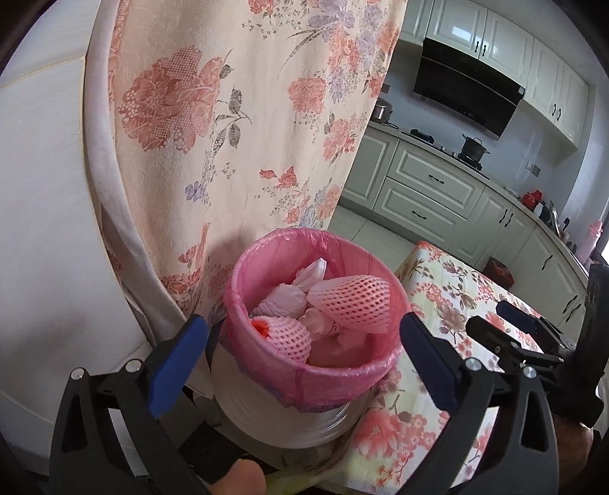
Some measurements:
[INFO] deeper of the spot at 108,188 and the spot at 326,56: The spot at 326,56
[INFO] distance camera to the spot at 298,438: 30.1 cm
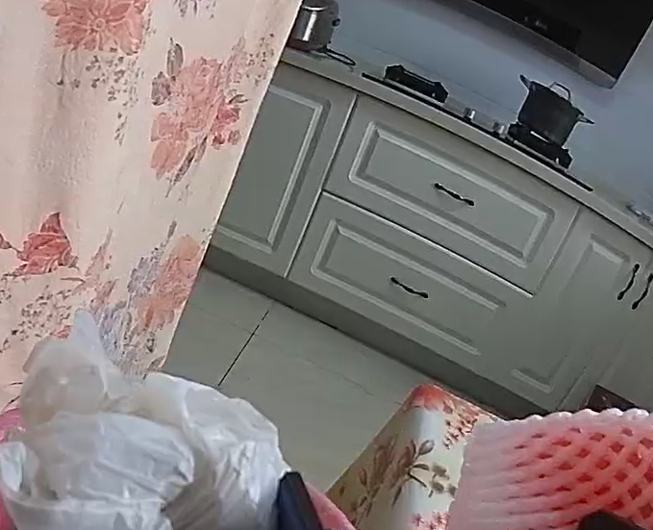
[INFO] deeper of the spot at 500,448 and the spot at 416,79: The spot at 416,79
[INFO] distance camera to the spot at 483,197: 175.0 cm
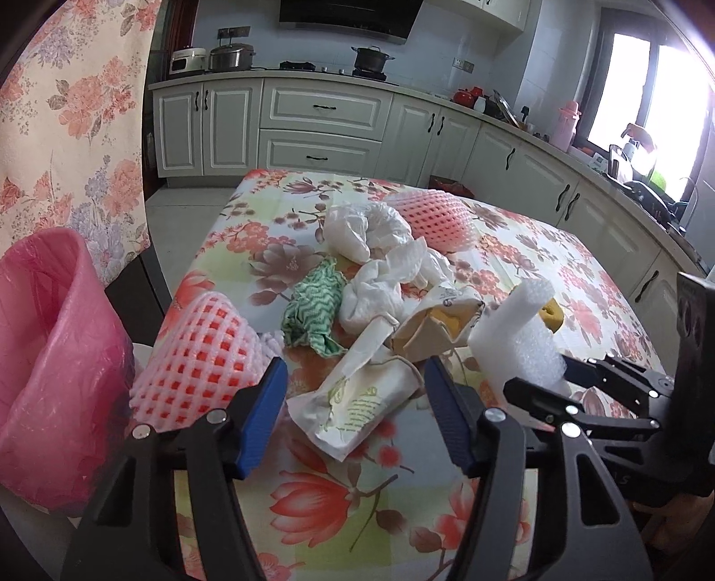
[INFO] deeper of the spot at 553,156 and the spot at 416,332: The spot at 553,156
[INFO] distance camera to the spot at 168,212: 133.5 cm
